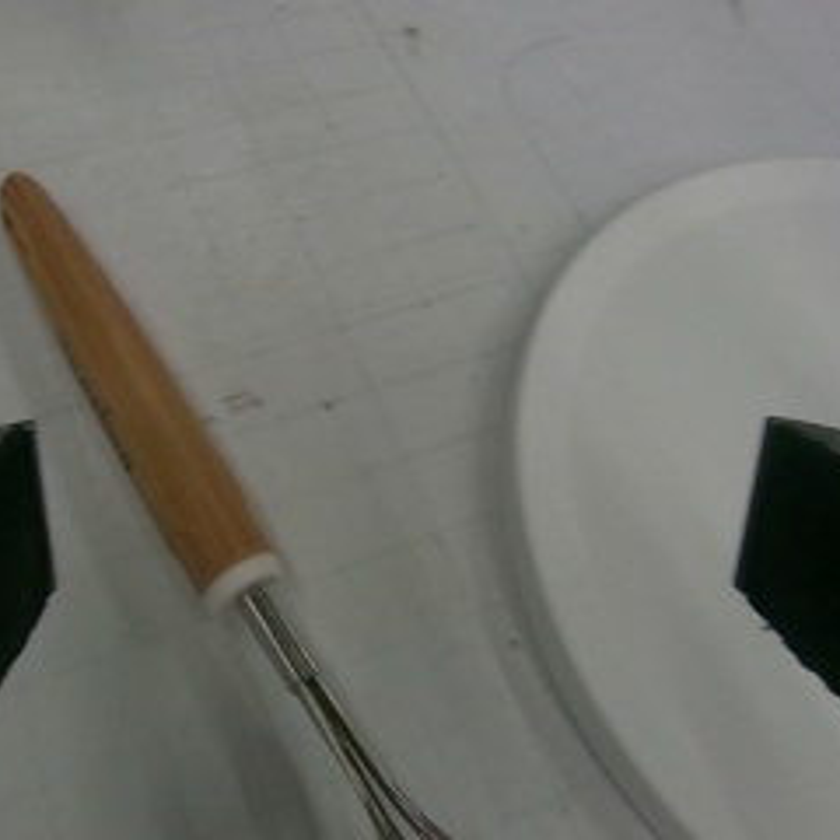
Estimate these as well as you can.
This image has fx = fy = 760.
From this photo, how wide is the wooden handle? I'd say 1.8 cm.
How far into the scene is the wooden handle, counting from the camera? 15.3 cm or so.
